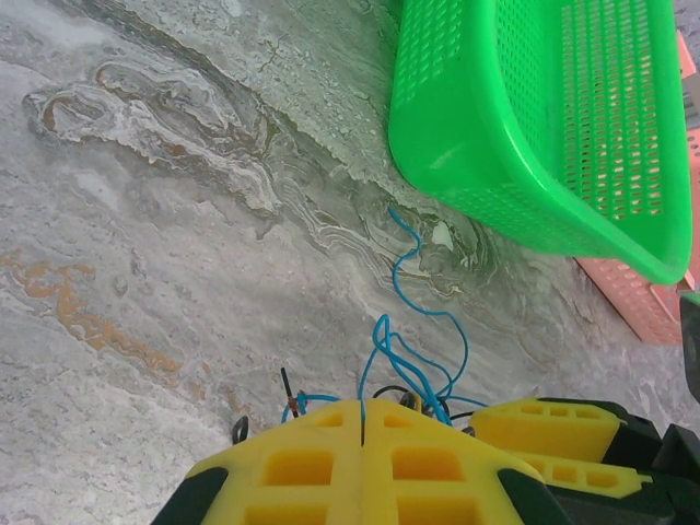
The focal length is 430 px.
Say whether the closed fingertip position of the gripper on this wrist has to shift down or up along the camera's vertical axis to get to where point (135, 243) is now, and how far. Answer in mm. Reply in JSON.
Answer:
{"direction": "up", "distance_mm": 43}

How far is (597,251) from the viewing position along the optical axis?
0.270 metres

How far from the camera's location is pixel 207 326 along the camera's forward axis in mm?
181

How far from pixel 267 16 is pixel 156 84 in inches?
3.03

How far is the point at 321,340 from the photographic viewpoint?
0.709 feet

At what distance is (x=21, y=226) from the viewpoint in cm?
14.6

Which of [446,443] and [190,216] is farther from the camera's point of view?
[190,216]

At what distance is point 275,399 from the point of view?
0.196 meters

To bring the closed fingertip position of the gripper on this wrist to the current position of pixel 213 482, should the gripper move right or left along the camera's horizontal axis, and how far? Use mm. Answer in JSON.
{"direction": "left", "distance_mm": 21}

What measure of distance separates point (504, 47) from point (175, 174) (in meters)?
0.315

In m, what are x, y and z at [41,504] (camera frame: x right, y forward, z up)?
(-0.103, 0.139, -0.079)

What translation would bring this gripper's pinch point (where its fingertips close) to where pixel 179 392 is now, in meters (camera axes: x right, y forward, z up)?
(-0.071, 0.078, -0.016)

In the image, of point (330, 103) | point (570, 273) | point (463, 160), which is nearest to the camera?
point (463, 160)

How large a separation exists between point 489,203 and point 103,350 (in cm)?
20.8

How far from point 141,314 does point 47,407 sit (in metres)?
0.042

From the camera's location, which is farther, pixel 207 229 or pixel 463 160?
pixel 463 160

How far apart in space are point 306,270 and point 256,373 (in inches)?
2.19

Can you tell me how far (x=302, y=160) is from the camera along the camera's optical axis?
0.224m

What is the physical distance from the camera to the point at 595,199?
0.358m

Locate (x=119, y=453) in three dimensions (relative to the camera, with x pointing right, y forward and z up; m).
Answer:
(-0.086, 0.155, -0.069)

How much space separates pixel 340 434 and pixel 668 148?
0.382 metres

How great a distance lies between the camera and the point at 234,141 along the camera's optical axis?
201 mm

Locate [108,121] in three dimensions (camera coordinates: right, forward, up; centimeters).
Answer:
(-9.7, 16.8, 5.6)

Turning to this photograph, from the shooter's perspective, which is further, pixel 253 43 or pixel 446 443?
pixel 253 43

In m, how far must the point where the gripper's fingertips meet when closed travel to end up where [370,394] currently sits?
0.143

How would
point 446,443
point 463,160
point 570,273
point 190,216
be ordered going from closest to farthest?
point 446,443 → point 190,216 → point 463,160 → point 570,273

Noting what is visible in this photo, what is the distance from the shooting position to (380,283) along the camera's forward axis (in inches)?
9.71
